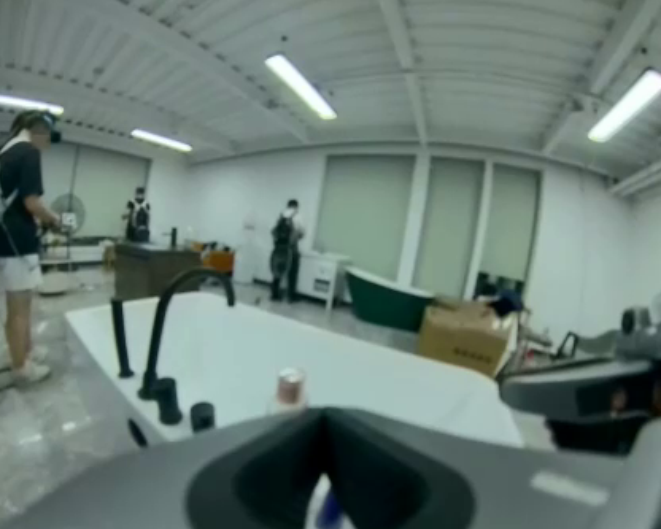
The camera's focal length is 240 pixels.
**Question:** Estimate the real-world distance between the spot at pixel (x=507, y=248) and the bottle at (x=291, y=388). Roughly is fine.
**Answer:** ~12 feet

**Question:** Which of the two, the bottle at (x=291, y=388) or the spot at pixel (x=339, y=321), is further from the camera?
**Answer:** the spot at pixel (x=339, y=321)

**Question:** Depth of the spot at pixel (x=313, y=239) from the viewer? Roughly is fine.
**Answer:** ~13 feet

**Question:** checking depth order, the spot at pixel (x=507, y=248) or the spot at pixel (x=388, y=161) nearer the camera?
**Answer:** the spot at pixel (x=507, y=248)

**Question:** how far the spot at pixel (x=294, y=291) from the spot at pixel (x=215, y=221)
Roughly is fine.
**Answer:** ~9 feet

